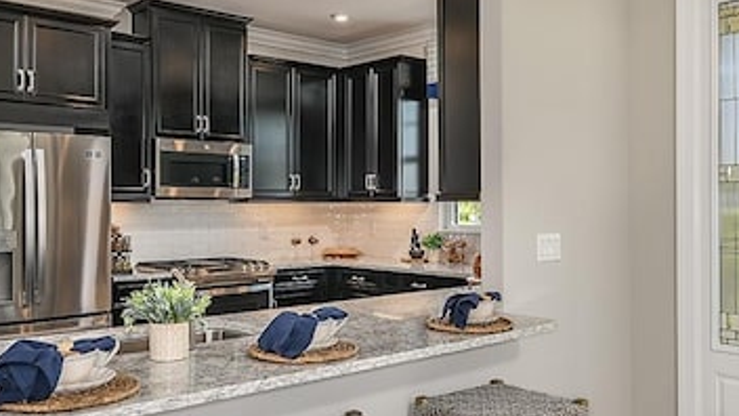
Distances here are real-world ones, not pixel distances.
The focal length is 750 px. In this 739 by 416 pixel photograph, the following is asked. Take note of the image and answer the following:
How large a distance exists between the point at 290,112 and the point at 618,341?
322 centimetres

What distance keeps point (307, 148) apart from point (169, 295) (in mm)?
3842

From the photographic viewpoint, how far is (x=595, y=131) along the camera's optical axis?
3.53 metres

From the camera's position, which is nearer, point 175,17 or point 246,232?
point 175,17

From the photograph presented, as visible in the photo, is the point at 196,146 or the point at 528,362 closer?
the point at 528,362

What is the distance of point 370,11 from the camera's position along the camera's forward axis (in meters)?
5.41

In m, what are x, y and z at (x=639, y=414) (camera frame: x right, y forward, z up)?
(1.35, 3.71, -1.03)

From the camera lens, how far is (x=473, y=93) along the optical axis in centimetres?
340

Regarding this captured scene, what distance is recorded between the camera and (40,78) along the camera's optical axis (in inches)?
174

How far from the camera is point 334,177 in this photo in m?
6.10

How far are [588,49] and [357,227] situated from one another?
11.5ft

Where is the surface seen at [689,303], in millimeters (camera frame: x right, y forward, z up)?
(1518, 3507, -452)

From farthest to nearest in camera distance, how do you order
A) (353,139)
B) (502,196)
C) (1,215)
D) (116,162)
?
(353,139)
(116,162)
(1,215)
(502,196)

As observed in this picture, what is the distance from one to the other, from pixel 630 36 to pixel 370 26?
8.49 ft

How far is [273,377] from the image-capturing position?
2.06 m

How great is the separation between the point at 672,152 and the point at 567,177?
0.60m

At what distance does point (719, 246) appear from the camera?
3.44 meters

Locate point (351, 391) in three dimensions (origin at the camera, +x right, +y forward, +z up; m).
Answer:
(-0.06, 2.66, -0.64)

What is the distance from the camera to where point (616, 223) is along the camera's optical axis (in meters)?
3.66

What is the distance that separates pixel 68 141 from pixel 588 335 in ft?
9.69

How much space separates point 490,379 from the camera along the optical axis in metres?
3.09

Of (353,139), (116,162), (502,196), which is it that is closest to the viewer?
(502,196)

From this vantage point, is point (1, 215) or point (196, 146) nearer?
point (1, 215)
